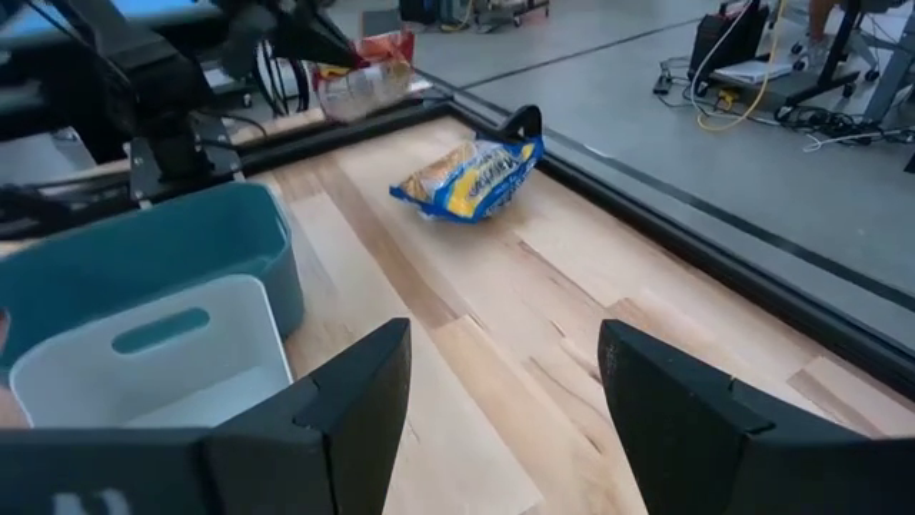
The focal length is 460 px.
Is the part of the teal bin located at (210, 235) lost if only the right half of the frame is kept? yes
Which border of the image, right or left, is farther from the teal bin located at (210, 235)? right
